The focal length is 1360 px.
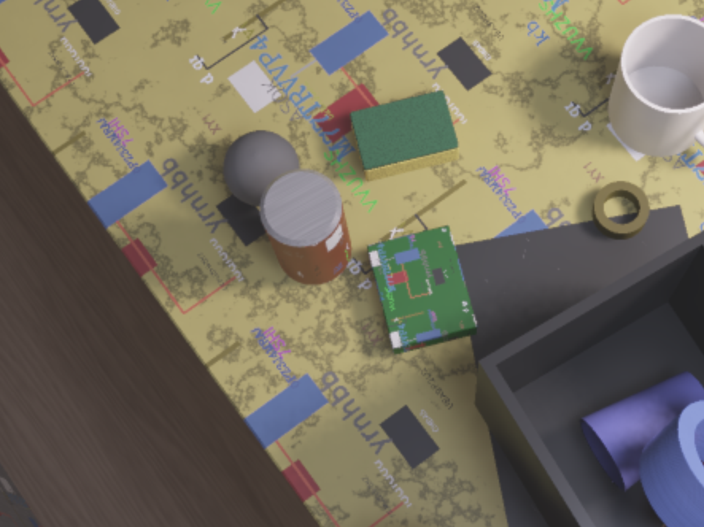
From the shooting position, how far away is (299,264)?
3.708 ft

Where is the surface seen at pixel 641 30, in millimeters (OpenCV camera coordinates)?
(246, -198, 1140)

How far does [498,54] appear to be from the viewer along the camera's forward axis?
1.247 metres

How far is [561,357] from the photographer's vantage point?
1.124 m

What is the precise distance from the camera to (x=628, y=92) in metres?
1.130

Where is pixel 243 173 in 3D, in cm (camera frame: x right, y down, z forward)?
(-9.2, -7.7, 116.4)

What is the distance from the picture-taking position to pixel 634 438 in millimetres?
1068

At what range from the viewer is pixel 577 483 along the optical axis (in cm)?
112.6

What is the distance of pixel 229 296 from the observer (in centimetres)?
119.7

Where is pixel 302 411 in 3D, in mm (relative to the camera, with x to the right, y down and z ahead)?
(-42, 127, 1163)

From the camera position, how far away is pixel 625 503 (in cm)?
111.8

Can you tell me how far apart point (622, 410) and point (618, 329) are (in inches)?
3.72

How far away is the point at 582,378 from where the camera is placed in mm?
1151
